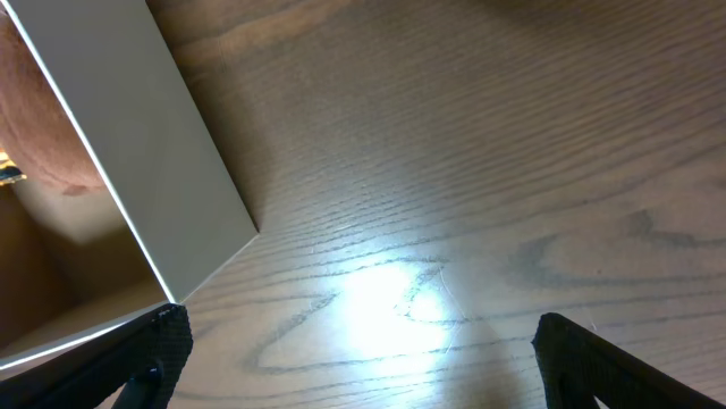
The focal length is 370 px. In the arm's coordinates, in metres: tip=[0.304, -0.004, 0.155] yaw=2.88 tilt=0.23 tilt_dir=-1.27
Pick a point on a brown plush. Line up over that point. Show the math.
Brown plush: pixel (41, 143)
Spot straight below the gripper: (391, 197)
Gap right in the picture ≈ -0.183 m
Gap up in the picture ≈ 0.041 m
Picture right, in the arm's axes = (cos(yaw), sin(yaw)) = (cos(2.88), sin(2.88)) = (-0.966, 0.259)
Picture up, in the arm's axes = (-sin(yaw), cos(yaw)) = (-0.259, -0.966)
Move = gap right × picture right + gap up × picture up = -0.183 × (-0.966, 0.259) + 0.041 × (-0.259, -0.966) = (0.166, -0.087) m
Target = tip + move = (0.304, -0.004) + (0.166, -0.087) = (0.470, -0.091) m
Distance to move = √(0.166² + (-0.087)²) = 0.187 m
Lined up already (within 0.02 m)? 0.187 ≥ 0.02, so no
